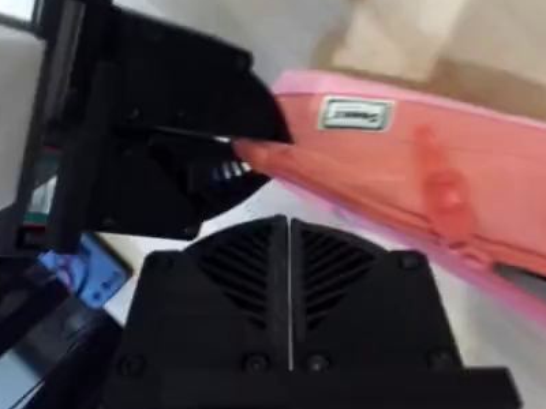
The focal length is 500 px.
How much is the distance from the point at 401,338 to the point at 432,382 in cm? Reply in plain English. I'd say 2.1 centimetres.
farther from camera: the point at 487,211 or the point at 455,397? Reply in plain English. The point at 487,211 is the farther one.
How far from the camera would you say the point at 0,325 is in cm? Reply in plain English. Approximately 136.3 centimetres.
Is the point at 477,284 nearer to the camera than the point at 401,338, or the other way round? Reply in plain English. The point at 401,338, by the look of it.
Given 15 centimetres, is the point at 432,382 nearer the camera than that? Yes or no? yes
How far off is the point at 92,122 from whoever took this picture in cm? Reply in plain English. It's roughly 17.0 centimetres from the lens.
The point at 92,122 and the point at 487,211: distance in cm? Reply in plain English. Around 16.1 centimetres.
